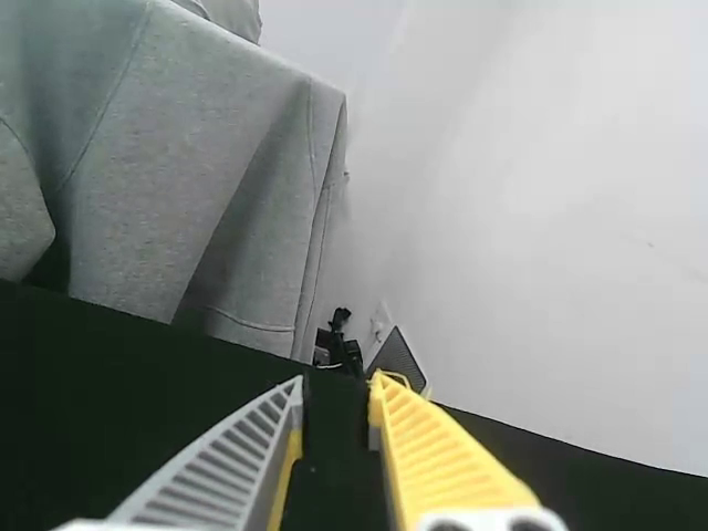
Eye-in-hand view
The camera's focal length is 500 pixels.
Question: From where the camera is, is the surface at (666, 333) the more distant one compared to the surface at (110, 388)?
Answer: Yes

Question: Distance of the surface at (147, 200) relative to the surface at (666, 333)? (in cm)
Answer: 75.9

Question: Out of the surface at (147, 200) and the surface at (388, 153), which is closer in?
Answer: surface at (147, 200)

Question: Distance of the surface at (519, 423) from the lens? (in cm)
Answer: 95.3

